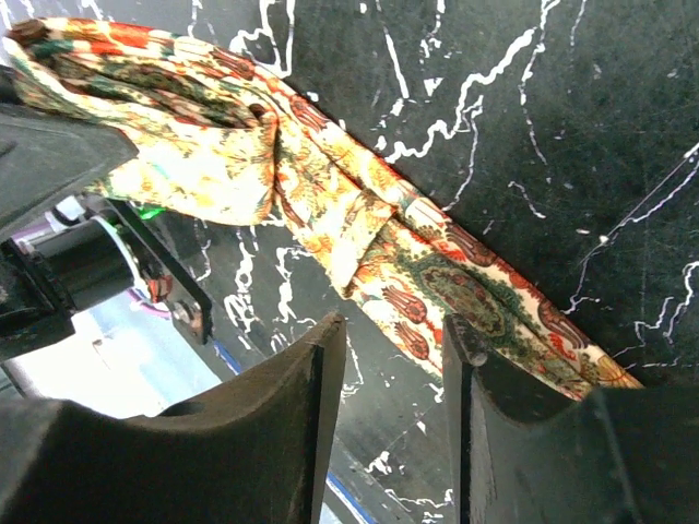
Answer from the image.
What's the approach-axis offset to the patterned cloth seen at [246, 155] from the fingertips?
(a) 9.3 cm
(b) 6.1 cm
b
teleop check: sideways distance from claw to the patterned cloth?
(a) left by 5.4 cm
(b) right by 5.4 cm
a
